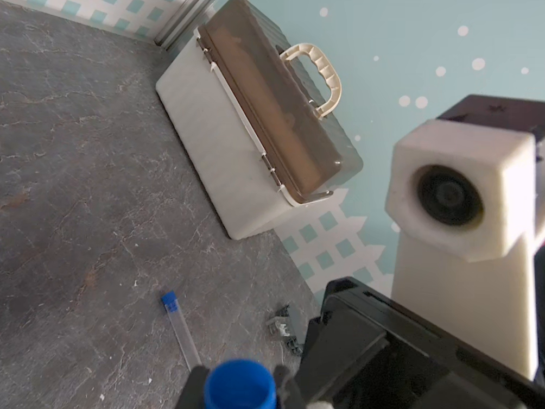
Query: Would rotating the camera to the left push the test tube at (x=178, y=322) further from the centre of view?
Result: No
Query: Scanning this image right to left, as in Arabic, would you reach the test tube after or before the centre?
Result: After
